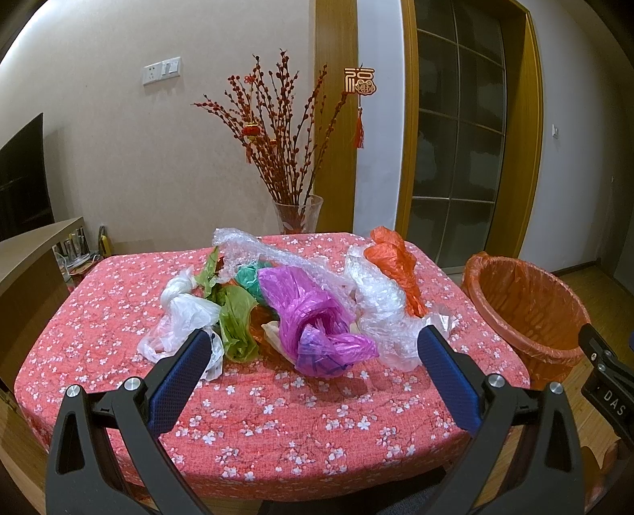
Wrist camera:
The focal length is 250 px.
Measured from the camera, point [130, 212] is 33.6 inches away.
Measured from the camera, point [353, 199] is 37.6 inches away.
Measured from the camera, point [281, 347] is 8.3 inches away.
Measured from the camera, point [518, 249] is 48.9 inches away.
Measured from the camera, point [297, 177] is 23.4 inches away.
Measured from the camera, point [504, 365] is 8.2 inches away.
